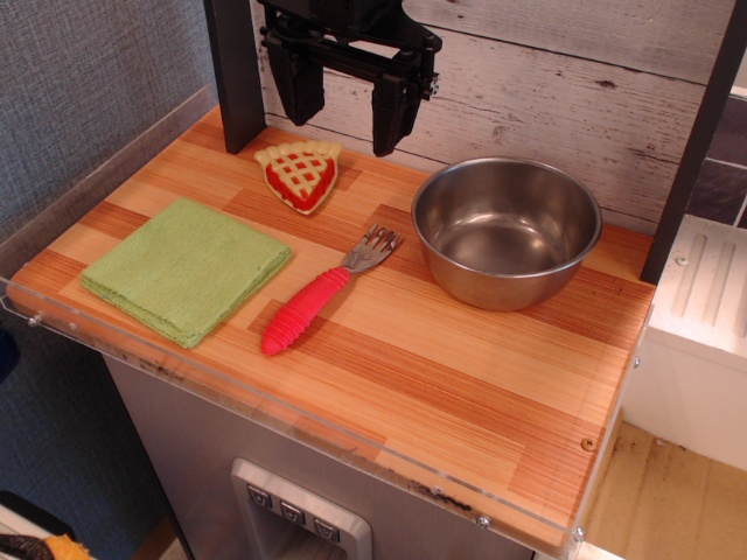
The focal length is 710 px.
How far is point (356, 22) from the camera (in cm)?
33.2
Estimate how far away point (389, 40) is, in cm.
33.1
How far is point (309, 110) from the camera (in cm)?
40.1
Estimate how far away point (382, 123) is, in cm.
36.0
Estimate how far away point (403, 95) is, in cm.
34.5
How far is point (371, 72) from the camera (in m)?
0.35
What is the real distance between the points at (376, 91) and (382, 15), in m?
0.04
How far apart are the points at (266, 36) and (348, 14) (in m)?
0.06
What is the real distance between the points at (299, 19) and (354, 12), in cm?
3.5
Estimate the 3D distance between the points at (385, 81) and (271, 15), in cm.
7.7
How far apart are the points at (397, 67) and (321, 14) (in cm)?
4.4
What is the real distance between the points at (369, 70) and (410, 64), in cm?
2.5
